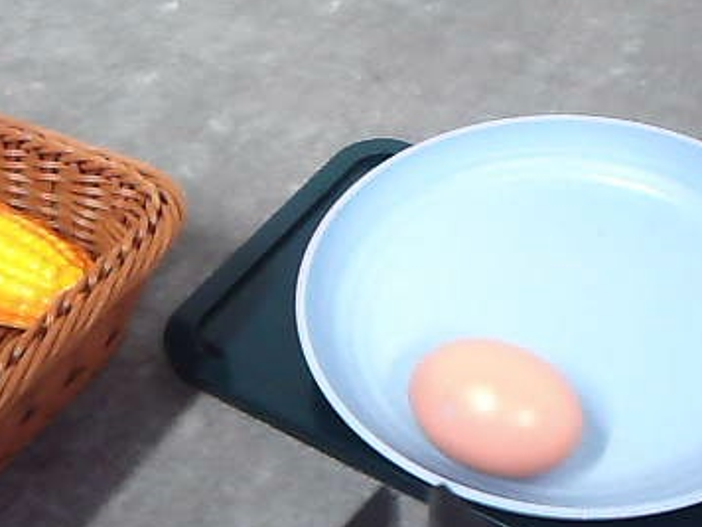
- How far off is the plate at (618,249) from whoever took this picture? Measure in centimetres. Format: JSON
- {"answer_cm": 36.8}
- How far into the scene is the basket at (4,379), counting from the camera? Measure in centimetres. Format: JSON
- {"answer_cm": 26.4}
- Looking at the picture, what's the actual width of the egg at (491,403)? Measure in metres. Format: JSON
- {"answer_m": 0.057}
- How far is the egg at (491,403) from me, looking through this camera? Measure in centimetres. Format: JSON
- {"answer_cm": 27.8}
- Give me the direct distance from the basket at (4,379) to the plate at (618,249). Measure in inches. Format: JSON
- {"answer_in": 9.2}
